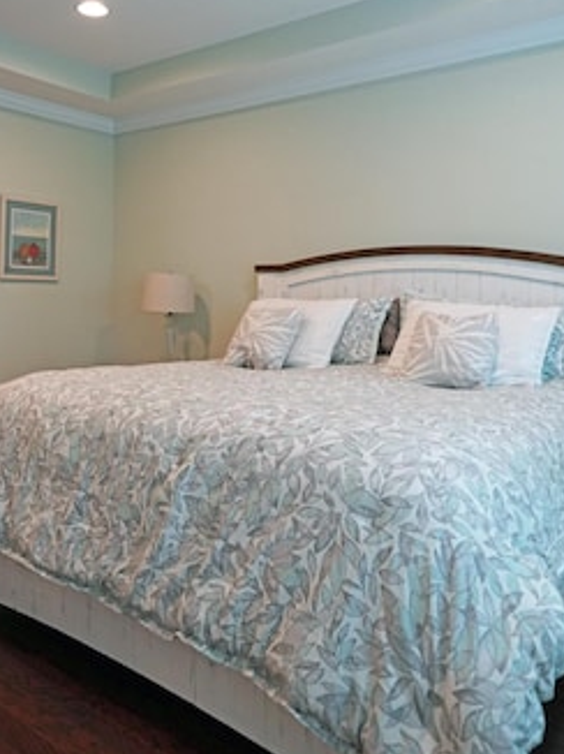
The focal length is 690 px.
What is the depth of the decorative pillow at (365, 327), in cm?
339.1
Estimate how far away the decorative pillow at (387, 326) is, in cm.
344.7
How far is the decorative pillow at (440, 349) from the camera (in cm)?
270.1
